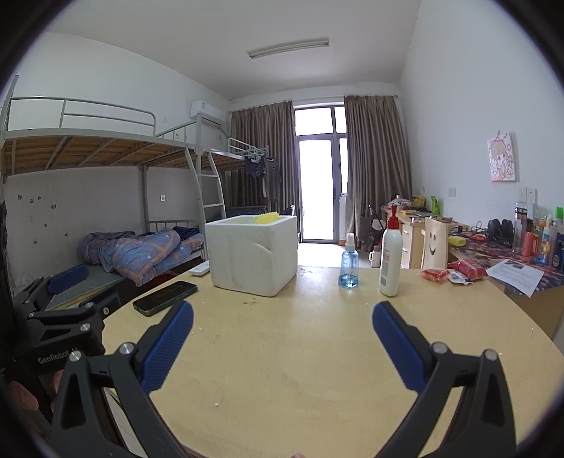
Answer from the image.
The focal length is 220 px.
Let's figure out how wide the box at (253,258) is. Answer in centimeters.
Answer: Approx. 22.5 cm
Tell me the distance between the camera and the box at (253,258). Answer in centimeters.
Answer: Approx. 45.9 cm
